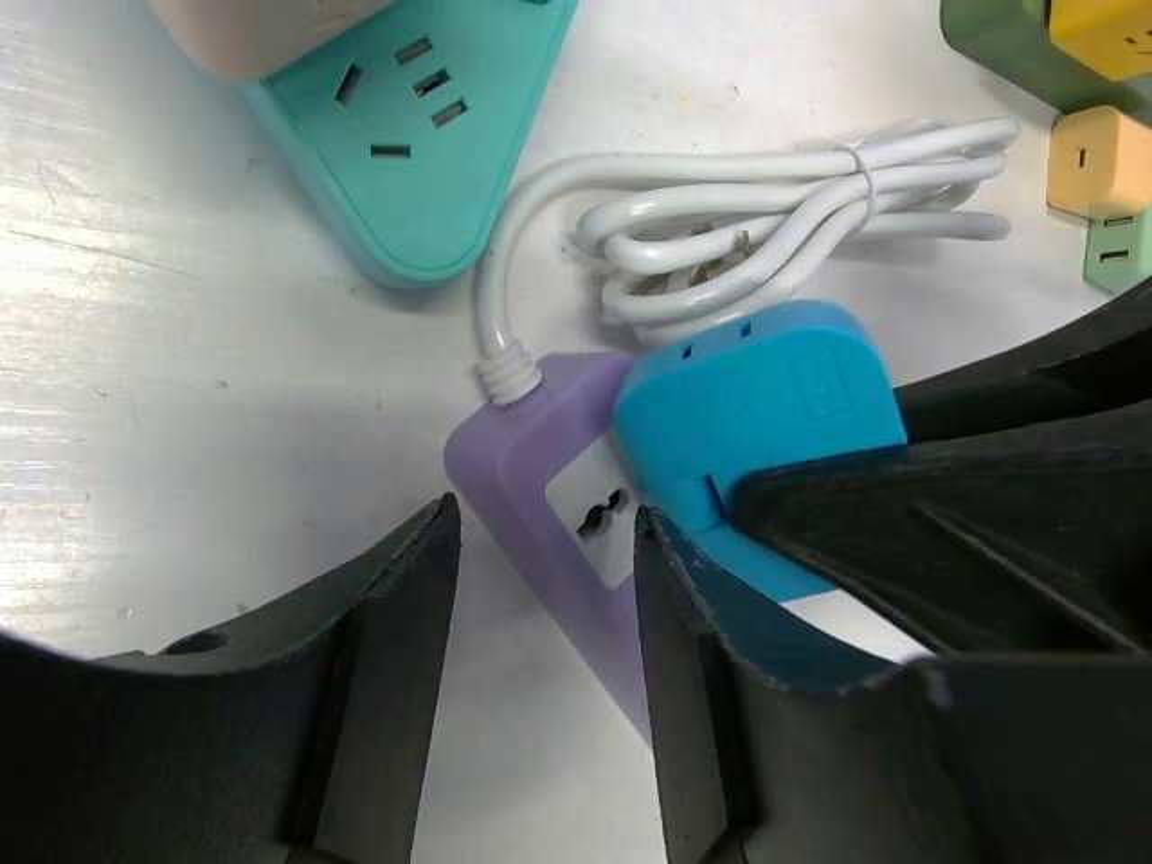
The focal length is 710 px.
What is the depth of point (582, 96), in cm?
19.4
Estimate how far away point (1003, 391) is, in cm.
15.2
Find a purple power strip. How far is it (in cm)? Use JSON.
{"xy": [510, 450], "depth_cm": 15.2}
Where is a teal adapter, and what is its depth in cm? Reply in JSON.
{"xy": [402, 121], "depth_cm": 13.6}
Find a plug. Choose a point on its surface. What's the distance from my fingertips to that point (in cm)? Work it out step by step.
Where the fingertips would meet: pixel (545, 520), depth: about 14.9 cm
Plug: pixel (1098, 153), depth: about 31.0 cm
Ahead = object depth - fingertip depth = 31.0 - 14.9 = 16.1 cm
Right of the fingertips: about 24.0 cm
Down from the fingertips: about -14.4 cm
Straight-line distance = sqrt(ahead^2 + right^2 + down^2) = sqrt(16.1^2 + 24.0^2 + (-14.4)^2) = 32.3 cm
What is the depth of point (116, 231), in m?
0.140
